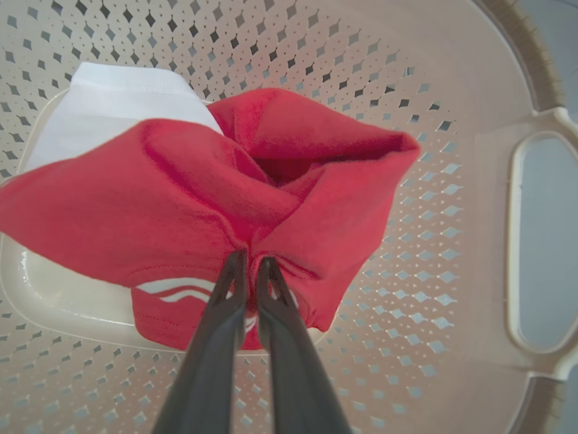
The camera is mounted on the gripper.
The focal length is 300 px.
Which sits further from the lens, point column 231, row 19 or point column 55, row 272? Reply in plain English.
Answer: Of the pair point column 55, row 272 and point column 231, row 19, the one farther out is point column 55, row 272.
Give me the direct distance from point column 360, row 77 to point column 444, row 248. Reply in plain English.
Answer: The vector from point column 360, row 77 to point column 444, row 248 has a length of 104 millimetres.
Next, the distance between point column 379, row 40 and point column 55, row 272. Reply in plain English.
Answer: The distance from point column 379, row 40 to point column 55, row 272 is 248 millimetres.
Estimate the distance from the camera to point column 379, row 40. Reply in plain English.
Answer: The distance from the camera to point column 379, row 40 comes out to 153 millimetres.
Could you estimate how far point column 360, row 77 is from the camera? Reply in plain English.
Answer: In camera coordinates, point column 360, row 77 has a depth of 171 millimetres.
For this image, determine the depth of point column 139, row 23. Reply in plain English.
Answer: Point column 139, row 23 is at a depth of 151 millimetres.
